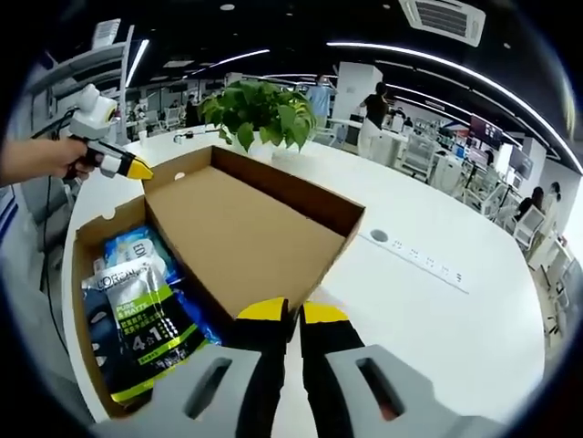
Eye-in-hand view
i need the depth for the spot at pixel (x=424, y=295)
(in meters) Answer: 0.246 meters
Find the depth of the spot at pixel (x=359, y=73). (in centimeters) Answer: 402.4 centimeters
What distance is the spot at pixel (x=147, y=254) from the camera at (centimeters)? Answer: 21.4 centimeters
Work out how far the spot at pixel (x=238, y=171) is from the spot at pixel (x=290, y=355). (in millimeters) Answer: 267 millimeters
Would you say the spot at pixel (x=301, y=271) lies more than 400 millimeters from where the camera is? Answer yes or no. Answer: No
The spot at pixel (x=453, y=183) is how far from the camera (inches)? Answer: 76.5 inches
